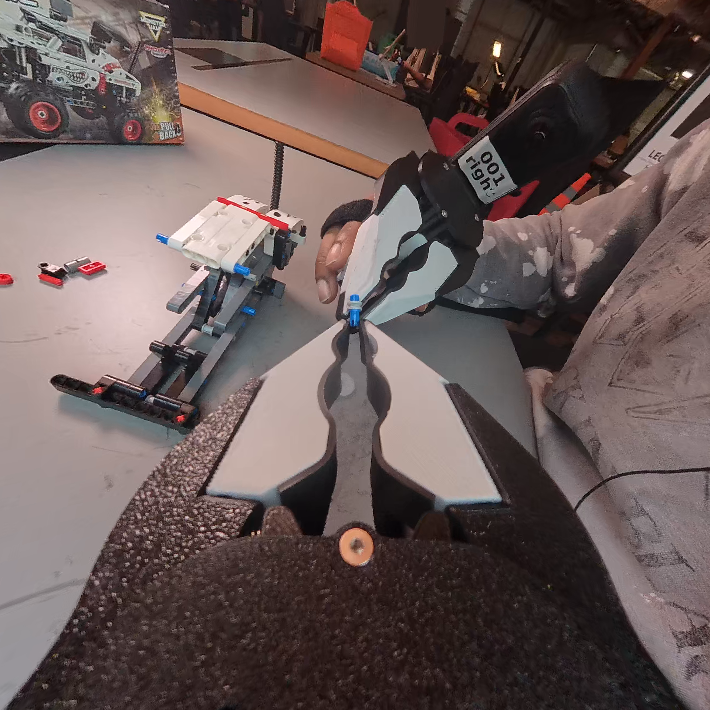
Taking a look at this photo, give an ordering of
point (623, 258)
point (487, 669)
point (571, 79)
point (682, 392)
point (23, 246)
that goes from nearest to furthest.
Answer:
point (487, 669)
point (571, 79)
point (682, 392)
point (23, 246)
point (623, 258)

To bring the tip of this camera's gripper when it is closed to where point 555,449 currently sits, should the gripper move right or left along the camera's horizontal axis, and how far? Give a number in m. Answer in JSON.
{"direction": "right", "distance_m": 0.169}

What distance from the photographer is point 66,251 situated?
250 mm

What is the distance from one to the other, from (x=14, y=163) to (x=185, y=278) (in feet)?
0.766

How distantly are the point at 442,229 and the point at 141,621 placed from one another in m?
0.225

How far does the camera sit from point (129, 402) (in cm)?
17.6

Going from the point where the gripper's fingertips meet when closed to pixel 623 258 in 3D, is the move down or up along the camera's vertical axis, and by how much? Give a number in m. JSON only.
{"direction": "up", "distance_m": 0.085}

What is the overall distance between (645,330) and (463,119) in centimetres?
127.9

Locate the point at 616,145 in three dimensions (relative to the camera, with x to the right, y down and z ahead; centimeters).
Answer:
(242.1, -193.3, 275.3)

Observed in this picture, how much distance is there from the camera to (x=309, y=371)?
10.1 centimetres

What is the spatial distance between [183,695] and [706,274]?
323mm

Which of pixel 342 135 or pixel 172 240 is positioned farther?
pixel 342 135

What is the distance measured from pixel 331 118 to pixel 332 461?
2.873ft

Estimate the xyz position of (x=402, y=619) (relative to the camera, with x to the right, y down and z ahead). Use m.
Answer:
(0.007, 0.039, 0.044)

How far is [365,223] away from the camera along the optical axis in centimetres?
17.1

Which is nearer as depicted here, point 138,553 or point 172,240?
point 138,553

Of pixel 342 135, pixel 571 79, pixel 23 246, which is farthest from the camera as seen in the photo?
pixel 342 135

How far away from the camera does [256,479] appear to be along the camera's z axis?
6.7cm

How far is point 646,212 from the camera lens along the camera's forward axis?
11.00 inches

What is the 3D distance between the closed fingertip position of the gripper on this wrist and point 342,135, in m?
0.659

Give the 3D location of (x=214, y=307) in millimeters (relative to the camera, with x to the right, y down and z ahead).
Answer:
(-108, -37, 230)

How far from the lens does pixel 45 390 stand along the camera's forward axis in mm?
176

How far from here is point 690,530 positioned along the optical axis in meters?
0.169

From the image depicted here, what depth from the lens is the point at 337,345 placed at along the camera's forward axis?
11.7 cm

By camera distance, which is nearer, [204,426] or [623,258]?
[204,426]

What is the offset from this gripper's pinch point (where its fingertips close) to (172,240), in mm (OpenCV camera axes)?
(-107, -53, 23)

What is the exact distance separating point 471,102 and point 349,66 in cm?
312.0
